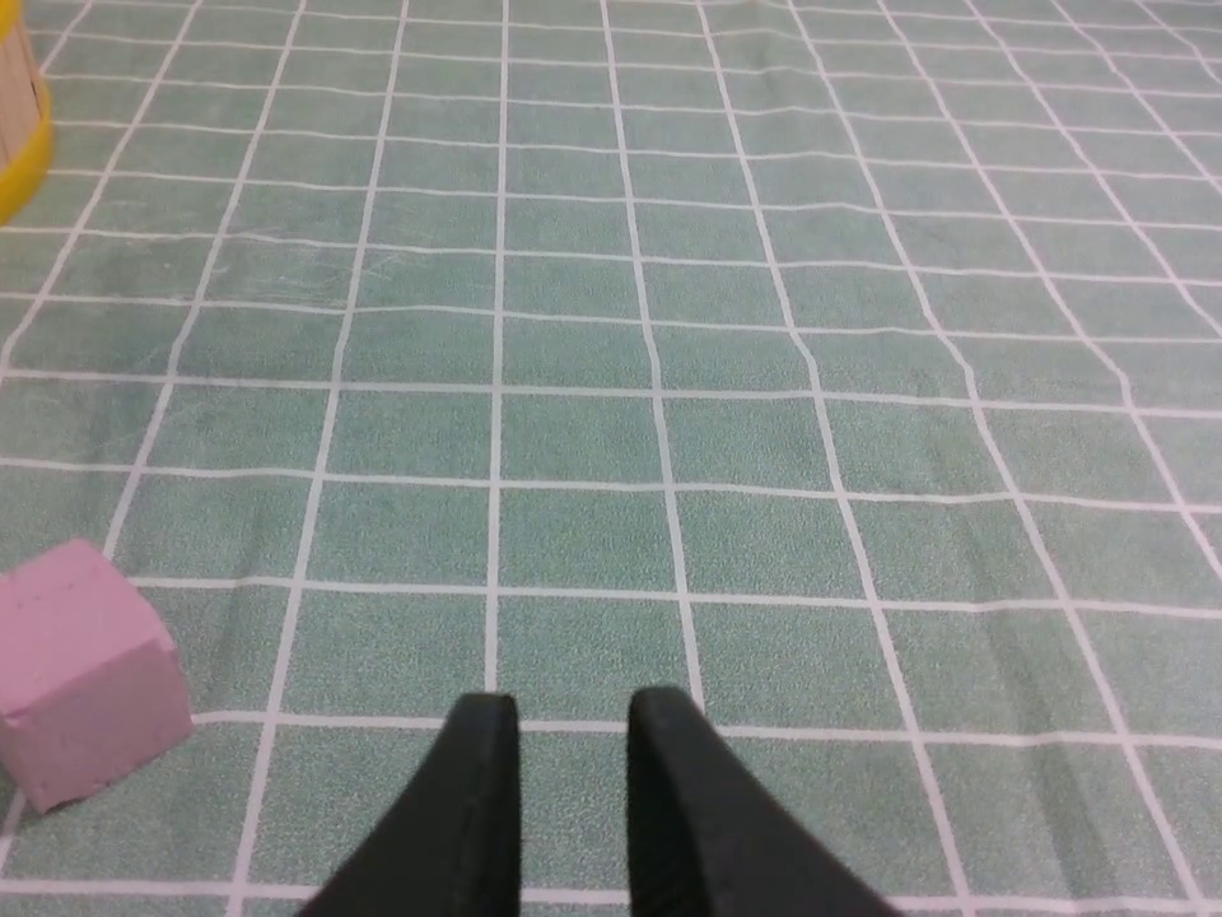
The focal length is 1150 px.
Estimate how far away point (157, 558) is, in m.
0.301
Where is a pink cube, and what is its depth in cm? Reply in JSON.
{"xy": [60, 669], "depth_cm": 22.7}
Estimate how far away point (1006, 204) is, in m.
0.452
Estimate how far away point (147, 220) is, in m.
0.422
